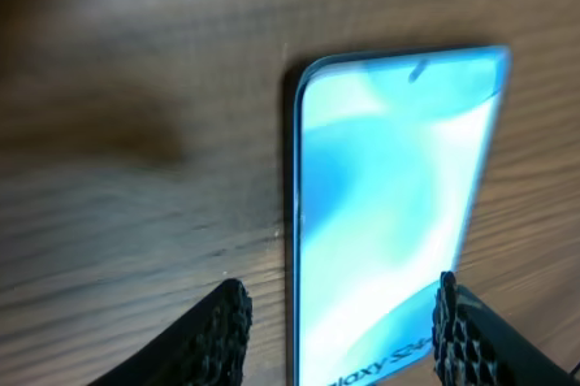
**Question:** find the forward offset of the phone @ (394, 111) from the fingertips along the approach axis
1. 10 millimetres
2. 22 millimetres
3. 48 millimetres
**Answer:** 3. 48 millimetres

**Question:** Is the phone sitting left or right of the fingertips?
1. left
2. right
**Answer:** 2. right

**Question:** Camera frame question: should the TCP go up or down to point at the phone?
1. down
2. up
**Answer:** 2. up

